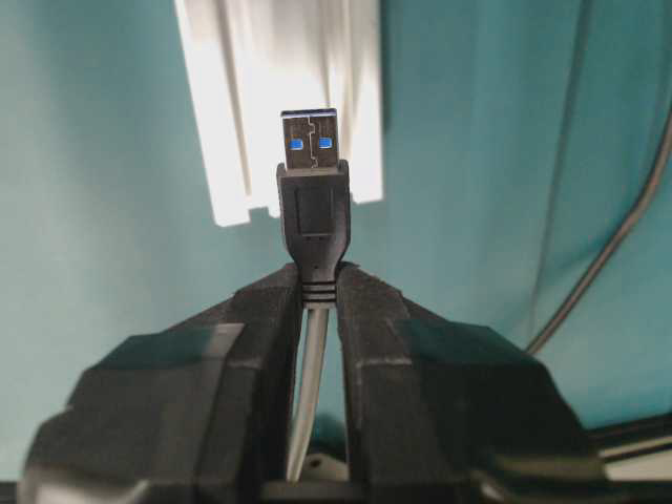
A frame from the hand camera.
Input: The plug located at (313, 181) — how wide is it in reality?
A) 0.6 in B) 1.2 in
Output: A
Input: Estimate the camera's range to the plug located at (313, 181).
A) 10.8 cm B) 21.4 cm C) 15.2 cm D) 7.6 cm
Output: C
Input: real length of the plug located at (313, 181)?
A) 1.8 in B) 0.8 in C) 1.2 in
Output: A
